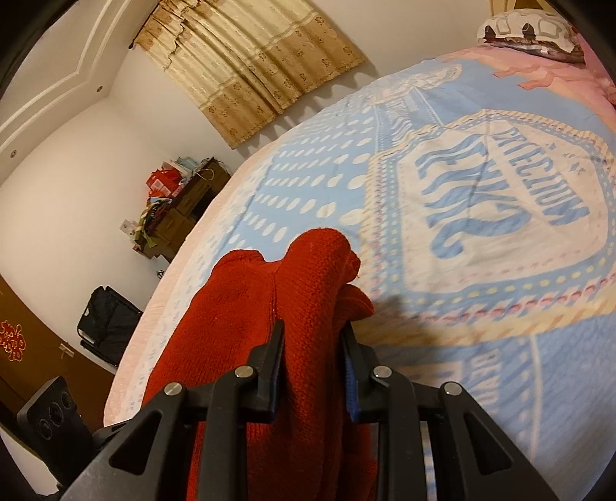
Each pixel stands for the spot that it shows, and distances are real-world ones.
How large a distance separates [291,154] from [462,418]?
71.8 cm

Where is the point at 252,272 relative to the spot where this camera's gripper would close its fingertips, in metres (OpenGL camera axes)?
(-0.049, 0.031, -0.064)

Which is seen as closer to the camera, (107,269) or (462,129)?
(462,129)

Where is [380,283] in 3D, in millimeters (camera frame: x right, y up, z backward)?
(57, -14, -188)

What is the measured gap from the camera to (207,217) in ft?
3.01

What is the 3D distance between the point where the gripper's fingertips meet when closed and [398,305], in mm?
74

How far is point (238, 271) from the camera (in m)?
0.21

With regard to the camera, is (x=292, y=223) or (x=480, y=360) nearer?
(x=480, y=360)

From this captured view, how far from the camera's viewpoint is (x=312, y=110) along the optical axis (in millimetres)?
1734

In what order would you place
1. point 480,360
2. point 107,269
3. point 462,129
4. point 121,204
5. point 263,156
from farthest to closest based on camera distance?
1. point 121,204
2. point 107,269
3. point 263,156
4. point 462,129
5. point 480,360

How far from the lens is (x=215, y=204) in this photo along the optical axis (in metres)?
0.99

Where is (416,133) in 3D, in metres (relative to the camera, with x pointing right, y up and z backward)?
(0.161, 0.202, -0.294)

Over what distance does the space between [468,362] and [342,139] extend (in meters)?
0.50

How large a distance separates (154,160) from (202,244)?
2446 mm

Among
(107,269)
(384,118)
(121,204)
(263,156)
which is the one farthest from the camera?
(121,204)

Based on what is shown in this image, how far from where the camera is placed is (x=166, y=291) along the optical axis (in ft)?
2.11

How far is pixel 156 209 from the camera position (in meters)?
1.67

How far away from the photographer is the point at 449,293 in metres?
0.14

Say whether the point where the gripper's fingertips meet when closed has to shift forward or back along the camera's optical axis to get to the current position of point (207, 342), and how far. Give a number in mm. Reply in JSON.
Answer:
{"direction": "forward", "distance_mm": 25}

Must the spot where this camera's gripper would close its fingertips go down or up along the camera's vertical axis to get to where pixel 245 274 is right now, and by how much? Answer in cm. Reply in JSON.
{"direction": "up", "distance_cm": 2.8}

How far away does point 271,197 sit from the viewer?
51.9cm

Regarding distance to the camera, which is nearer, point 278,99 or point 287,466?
point 287,466

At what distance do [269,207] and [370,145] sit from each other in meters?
0.24

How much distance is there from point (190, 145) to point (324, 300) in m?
2.86

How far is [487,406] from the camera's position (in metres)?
0.08

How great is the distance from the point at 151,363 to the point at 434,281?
559 millimetres

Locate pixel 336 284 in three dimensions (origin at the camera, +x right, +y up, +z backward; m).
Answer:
(0.011, -0.008, -0.101)
